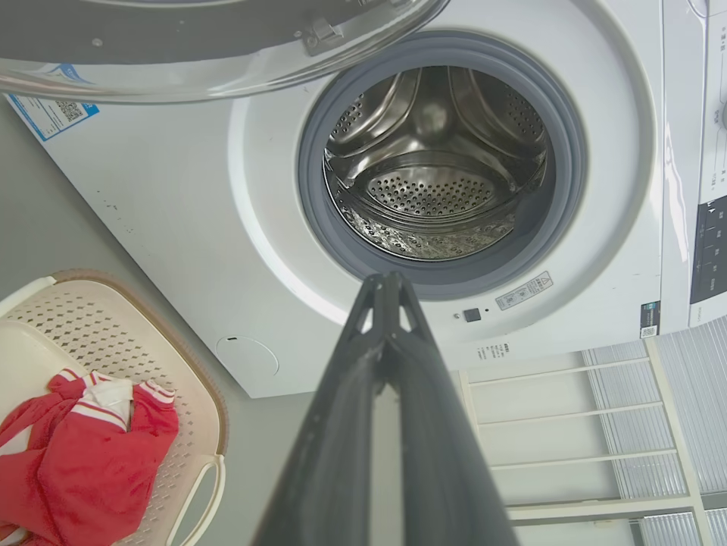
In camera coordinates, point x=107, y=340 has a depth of 0.475 m.
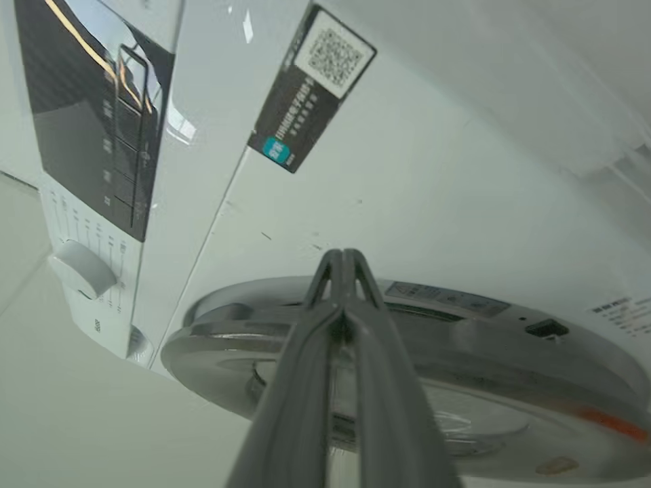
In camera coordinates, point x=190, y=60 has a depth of 0.135 m.
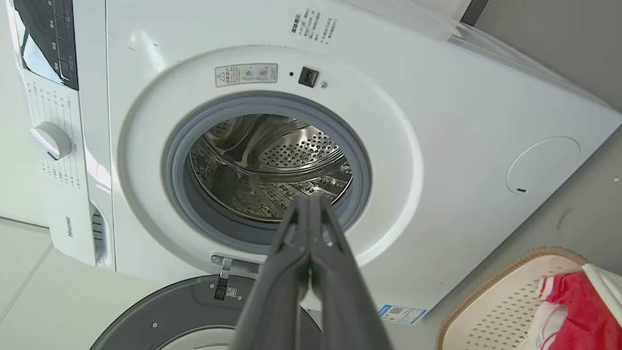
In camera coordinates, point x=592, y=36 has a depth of 0.577 m.
